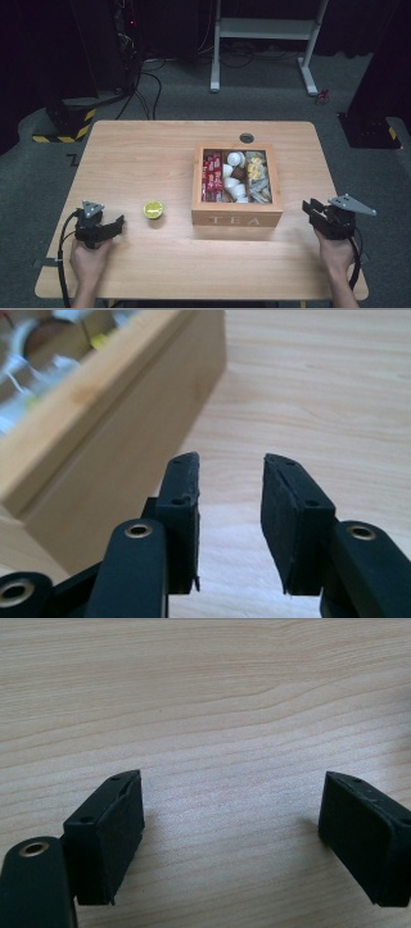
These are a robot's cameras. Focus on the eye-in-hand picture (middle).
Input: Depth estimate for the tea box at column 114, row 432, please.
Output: Estimated at 15.5 centimeters.
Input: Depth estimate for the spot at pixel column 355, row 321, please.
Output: Estimated at 34.2 centimeters.
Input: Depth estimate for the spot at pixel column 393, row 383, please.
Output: Estimated at 26.5 centimeters.
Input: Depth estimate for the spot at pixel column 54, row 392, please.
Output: Estimated at 14.2 centimeters.
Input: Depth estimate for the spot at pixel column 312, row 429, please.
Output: Estimated at 23.7 centimeters.
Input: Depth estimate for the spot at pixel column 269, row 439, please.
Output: Estimated at 23.4 centimeters.
